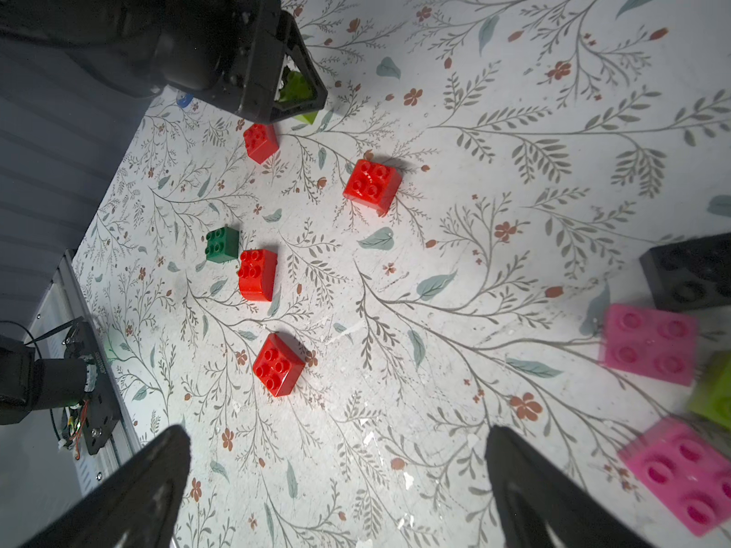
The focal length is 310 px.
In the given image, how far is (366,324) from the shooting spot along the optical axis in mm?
255

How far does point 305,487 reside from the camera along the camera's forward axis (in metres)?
0.250

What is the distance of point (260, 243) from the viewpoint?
1.080ft

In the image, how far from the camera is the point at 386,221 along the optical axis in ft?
0.872

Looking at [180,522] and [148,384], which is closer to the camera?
[180,522]

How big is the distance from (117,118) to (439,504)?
716 mm

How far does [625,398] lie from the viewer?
0.589 feet

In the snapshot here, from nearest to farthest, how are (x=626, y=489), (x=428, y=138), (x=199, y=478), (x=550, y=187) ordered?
(x=626, y=489) < (x=550, y=187) < (x=428, y=138) < (x=199, y=478)

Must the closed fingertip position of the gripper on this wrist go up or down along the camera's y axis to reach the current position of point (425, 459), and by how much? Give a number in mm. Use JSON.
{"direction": "down", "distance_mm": 69}

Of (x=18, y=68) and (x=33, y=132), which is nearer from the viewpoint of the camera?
(x=18, y=68)

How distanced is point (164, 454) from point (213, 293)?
0.297 meters

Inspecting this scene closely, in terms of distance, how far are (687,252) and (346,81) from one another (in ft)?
0.966

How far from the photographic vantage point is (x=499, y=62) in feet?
0.813

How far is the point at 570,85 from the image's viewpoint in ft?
0.728

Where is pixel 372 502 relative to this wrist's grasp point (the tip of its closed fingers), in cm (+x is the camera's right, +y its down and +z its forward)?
(1.1, 10.5, 13.0)

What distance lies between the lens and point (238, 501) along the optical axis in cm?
27.7

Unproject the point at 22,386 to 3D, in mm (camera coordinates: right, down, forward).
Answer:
(-419, 128, 342)

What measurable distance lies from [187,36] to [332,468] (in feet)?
0.953

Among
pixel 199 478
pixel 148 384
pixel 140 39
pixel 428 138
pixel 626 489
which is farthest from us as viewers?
pixel 148 384

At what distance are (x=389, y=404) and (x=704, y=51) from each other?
11.03 inches

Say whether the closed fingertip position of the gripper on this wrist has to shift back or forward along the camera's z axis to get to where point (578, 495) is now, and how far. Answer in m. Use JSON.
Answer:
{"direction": "back", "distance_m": 0.026}

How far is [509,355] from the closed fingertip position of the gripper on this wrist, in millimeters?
148

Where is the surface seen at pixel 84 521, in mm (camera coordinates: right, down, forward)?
(-56, 46, 57)

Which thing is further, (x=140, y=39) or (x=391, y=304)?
(x=391, y=304)

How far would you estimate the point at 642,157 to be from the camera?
0.645 ft

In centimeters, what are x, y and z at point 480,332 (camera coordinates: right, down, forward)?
(7.7, 3.7, 21.7)

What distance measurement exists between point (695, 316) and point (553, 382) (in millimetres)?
74
